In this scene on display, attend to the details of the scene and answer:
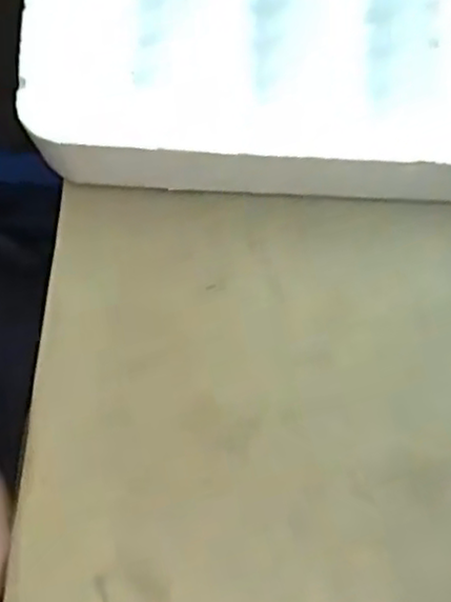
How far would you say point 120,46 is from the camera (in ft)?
0.692

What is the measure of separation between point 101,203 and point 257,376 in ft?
0.214

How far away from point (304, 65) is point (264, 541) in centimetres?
13.1

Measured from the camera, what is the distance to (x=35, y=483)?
21.5cm

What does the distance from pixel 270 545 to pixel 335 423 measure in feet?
0.120

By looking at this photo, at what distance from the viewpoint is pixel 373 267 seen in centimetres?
21.8

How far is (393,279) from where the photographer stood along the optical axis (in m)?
0.218

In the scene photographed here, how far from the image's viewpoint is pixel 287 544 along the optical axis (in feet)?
0.699

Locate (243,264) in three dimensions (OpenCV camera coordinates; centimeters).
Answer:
(0.5, -1.0, 21.9)

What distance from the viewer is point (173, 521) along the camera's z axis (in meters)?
0.214

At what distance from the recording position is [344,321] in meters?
0.217

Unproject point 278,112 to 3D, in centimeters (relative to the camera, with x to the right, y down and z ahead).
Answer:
(1.5, -5.3, 21.6)

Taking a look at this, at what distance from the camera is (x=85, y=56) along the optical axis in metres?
0.199

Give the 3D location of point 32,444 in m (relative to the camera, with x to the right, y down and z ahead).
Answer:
(-0.053, 0.039, 0.215)

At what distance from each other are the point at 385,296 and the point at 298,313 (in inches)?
0.98

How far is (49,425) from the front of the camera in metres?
0.215

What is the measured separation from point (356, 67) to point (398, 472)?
0.370 ft

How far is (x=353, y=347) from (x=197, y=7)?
0.347ft
